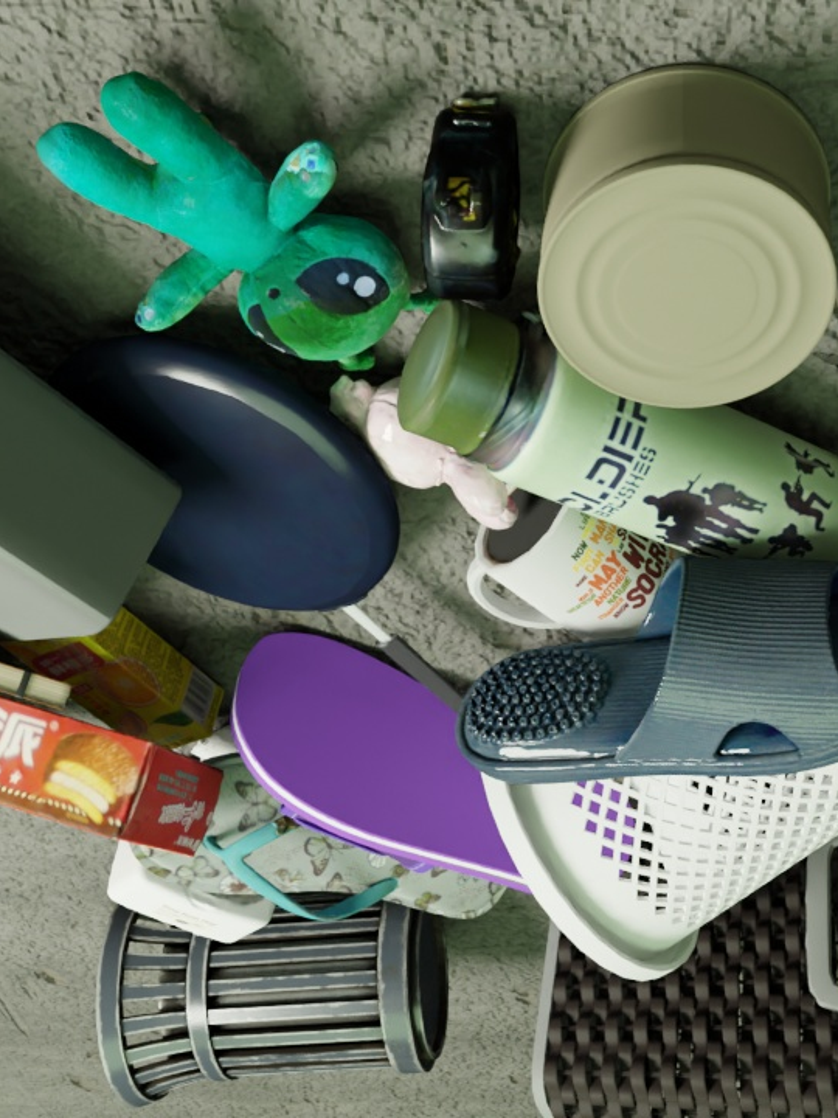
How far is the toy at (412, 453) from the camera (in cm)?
71.7
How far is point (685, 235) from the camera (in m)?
0.577
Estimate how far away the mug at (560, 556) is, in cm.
77.1
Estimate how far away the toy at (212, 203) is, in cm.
63.0
